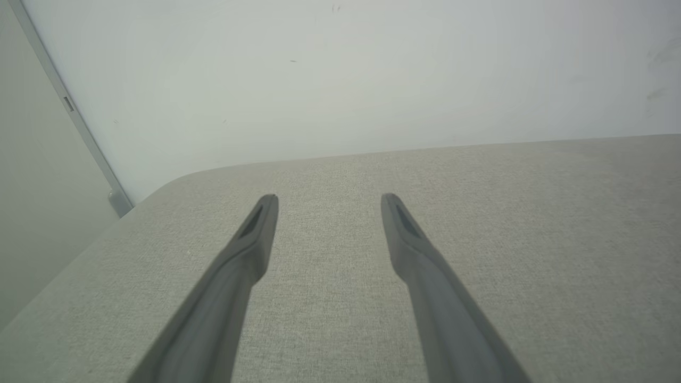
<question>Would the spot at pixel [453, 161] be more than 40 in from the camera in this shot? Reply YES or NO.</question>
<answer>NO</answer>
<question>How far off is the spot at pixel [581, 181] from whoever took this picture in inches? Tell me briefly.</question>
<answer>About 12.5 in.</answer>
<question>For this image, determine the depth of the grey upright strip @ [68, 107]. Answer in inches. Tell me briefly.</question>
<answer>25.3 in.</answer>
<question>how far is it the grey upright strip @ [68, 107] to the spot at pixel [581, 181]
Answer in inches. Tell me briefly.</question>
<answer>Somewhere around 43.0 in.</answer>
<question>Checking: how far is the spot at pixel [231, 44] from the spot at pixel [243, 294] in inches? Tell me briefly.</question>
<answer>Close to 25.5 in.</answer>
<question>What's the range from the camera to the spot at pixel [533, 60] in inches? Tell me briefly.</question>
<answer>Estimated at 22.0 in.</answer>
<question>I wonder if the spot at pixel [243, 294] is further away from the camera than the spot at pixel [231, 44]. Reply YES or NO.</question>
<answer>NO</answer>
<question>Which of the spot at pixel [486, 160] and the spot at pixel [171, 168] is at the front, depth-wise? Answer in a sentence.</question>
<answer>The closer one is the spot at pixel [486, 160].</answer>
